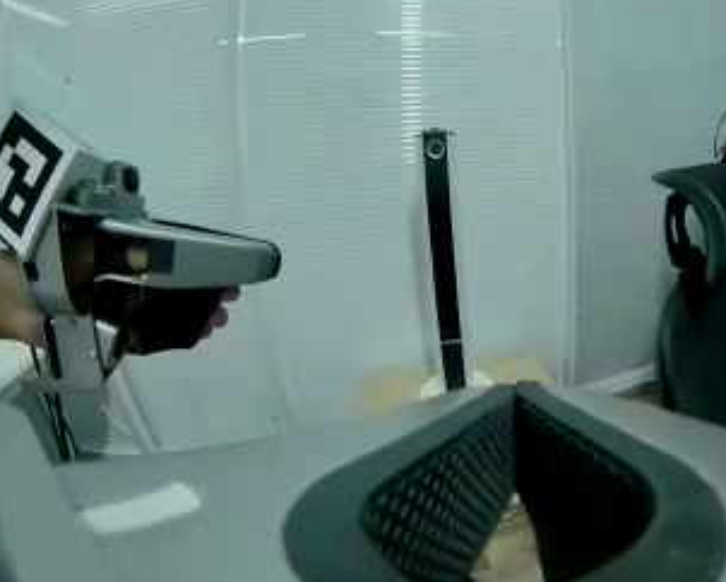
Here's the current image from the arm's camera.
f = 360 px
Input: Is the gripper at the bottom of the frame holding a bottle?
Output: No, no bottle there
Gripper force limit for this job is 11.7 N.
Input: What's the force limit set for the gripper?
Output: 11.7 N
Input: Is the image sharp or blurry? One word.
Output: Blurry
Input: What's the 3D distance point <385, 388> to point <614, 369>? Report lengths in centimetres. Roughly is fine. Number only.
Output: 106
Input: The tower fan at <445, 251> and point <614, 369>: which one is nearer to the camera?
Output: tower fan at <445, 251>
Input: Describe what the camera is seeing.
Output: A gripper's textured jaws are in the foreground, with a hand holding a device with a black-and-white marker on the left, a tall slim black column by window blinds, and part of a black chair on the right.
